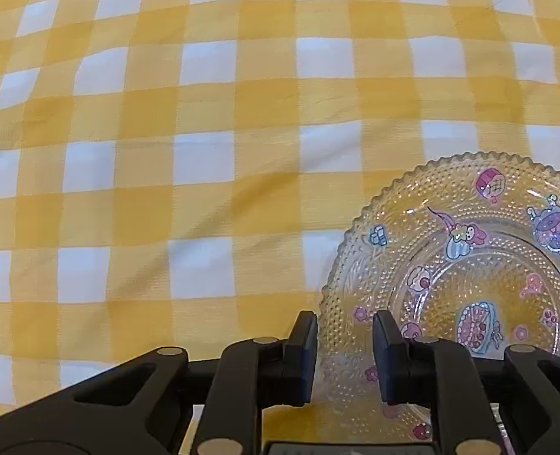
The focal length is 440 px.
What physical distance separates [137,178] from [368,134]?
0.09m

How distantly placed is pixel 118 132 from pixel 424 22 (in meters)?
0.14

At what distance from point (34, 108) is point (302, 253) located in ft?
0.43

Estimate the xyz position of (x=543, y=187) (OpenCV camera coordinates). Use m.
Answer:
(0.102, -0.015, 0.149)

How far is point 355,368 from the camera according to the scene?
0.480ft

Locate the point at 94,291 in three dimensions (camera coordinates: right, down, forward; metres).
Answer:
(-0.069, 0.023, 0.152)

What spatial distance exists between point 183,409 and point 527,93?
182mm

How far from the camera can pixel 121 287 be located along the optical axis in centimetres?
15.3

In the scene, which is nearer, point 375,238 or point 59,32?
point 375,238

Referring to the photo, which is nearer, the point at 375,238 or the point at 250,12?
the point at 375,238

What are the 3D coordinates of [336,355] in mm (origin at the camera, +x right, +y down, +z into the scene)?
(19, 44, 147)

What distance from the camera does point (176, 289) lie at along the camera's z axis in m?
0.15

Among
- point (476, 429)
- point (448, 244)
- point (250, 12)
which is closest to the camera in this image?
point (476, 429)

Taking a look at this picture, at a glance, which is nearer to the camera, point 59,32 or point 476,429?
point 476,429

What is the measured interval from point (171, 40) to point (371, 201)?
10.8 centimetres

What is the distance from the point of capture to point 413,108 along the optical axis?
0.542 ft

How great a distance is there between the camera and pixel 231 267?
0.505ft

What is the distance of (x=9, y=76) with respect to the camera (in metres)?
0.17

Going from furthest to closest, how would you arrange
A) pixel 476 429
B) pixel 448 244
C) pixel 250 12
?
pixel 250 12, pixel 448 244, pixel 476 429

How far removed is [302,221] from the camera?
0.513 feet

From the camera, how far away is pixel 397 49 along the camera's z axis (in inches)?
6.73

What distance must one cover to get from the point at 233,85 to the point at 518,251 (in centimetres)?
12.9

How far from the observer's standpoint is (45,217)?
158 mm
